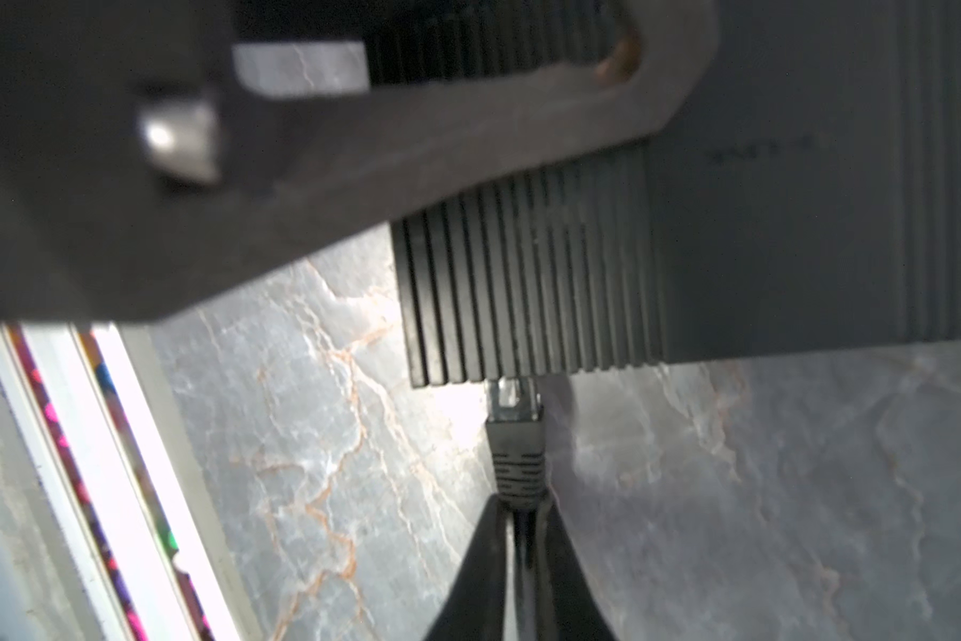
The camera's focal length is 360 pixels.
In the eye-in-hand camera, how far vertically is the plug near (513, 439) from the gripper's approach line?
Approximately 2.4 centimeters up.
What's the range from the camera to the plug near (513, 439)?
It's roughly 8.4 centimeters from the lens.
